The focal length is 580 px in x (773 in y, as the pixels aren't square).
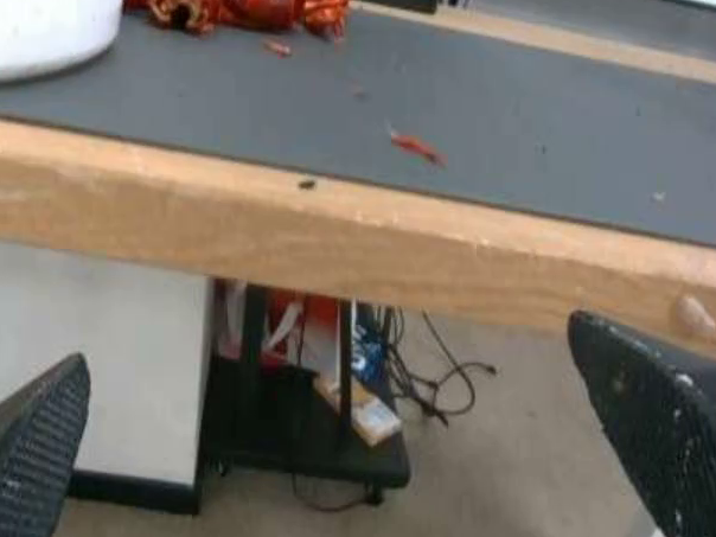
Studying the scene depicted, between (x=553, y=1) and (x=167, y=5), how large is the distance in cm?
298.5

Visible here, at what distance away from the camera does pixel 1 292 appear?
85.1 cm

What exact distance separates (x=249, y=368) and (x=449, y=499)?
0.486 m

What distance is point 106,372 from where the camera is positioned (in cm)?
92.6

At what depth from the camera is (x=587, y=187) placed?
0.235m

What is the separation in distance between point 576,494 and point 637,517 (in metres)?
0.268

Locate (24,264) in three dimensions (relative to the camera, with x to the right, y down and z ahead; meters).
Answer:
(-0.531, -0.005, 0.843)

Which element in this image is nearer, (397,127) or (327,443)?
(397,127)

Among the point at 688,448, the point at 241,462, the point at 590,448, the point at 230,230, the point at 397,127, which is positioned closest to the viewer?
the point at 688,448

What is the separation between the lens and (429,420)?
4.745ft

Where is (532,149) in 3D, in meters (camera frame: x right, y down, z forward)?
(0.073, -0.038, 0.262)

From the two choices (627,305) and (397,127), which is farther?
(397,127)

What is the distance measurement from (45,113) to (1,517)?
0.423ft

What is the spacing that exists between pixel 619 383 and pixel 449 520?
117.7cm

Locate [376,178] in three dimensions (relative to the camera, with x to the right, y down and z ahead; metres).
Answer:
(0.005, -0.022, 0.195)

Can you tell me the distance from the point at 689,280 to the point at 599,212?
0.112 feet

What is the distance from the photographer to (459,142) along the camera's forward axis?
246 mm

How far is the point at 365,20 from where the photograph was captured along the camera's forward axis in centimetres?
48.8

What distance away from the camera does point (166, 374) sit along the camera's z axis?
944 millimetres

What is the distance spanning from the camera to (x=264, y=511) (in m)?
1.098

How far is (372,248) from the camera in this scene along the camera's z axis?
0.568 feet

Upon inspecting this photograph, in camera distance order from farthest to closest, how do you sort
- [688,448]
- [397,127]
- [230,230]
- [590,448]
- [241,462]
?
[590,448], [241,462], [397,127], [230,230], [688,448]

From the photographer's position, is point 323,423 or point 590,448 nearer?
point 323,423
